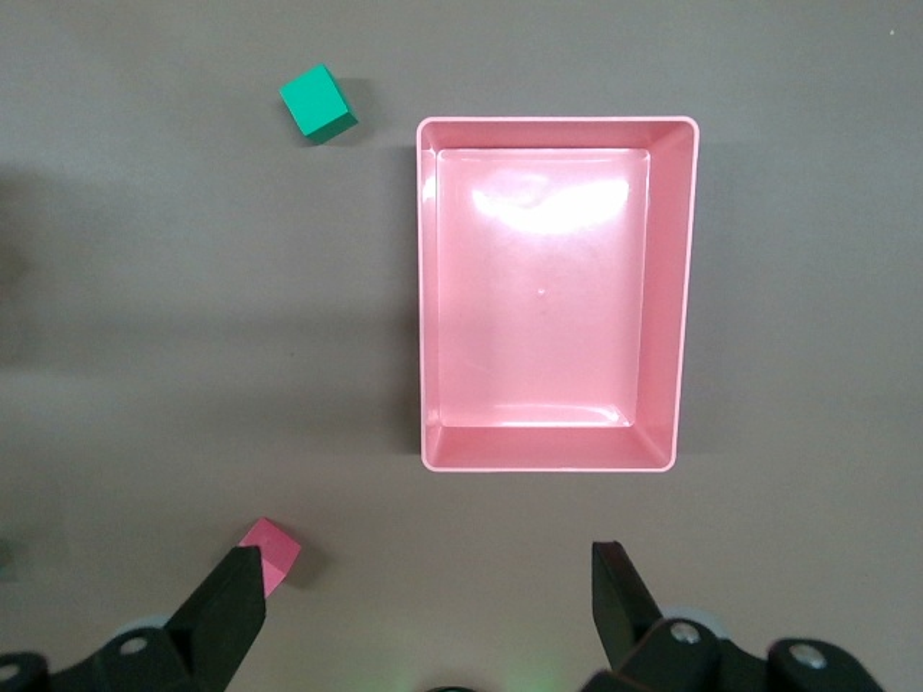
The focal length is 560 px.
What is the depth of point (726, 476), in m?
0.633
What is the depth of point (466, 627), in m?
0.683
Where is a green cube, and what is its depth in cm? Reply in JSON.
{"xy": [319, 107], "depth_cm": 51.8}
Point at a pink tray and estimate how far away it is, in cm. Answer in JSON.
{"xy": [555, 219], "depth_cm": 58.0}
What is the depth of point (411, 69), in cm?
55.4
